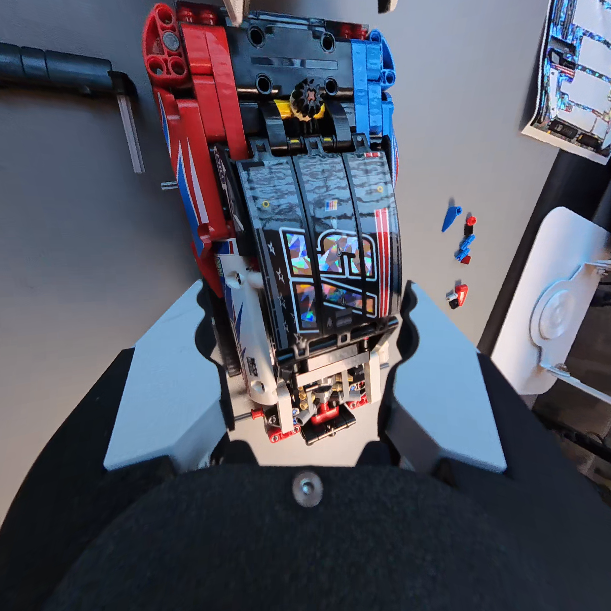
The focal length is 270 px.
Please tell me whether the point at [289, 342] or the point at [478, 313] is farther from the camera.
the point at [478, 313]
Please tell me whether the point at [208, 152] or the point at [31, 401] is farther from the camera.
the point at [31, 401]
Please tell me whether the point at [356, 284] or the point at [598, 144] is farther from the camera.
the point at [598, 144]
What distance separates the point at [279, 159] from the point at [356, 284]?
about 6.4 centimetres
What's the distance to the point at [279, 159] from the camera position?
about 11.1 centimetres
